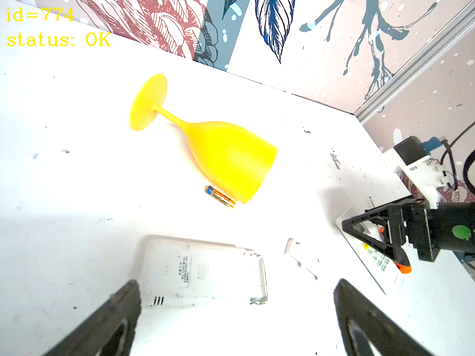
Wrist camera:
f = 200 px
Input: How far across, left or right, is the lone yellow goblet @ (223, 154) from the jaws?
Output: 1.1 centimetres left, more or less.
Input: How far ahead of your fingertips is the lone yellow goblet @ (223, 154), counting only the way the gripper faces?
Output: About 14.8 centimetres.
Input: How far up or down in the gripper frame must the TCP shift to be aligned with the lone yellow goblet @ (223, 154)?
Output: Offset is 0.6 centimetres up.
